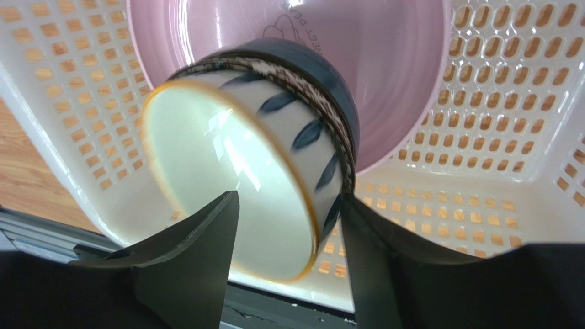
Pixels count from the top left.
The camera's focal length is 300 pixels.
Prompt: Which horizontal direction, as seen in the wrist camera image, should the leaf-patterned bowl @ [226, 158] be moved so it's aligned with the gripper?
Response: Right.

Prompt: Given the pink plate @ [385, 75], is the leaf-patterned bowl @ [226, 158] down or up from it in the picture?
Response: Down.

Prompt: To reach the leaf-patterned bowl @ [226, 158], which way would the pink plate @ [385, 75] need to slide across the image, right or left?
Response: Left.

